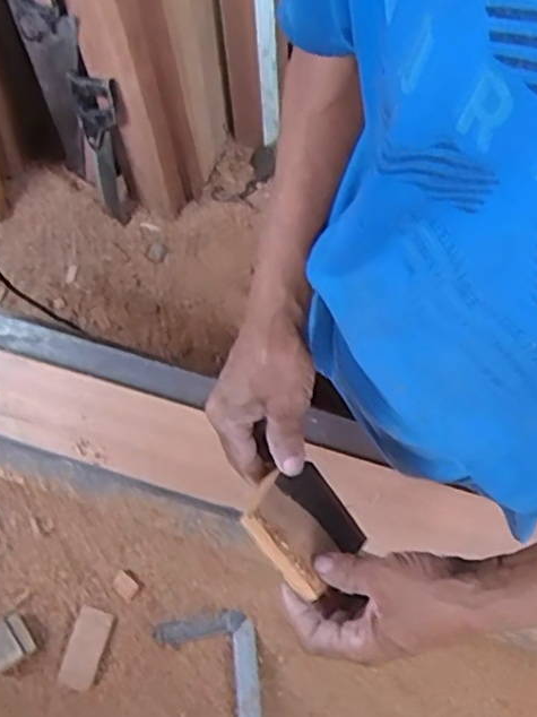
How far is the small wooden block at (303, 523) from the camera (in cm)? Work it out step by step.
Endpoints: (254, 494), (327, 592)
True span: about 9.1 cm
Apparent span = sqrt((327 - 254)^2 + (592 - 494)^2) = 122 px
Focal length: about 680 px
Depth = focal length * true span / apparent span = 680 * 9.1 / 122 = 50.7 cm
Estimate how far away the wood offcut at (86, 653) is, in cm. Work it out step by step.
Endpoints: (99, 609), (71, 689)
True span: about 11.7 cm
Apparent span = sqrt((99 - 71)^2 + (689 - 609)^2) = 85 px
Depth = focal length * true span / apparent span = 680 * 11.7 / 85 = 93.6 cm
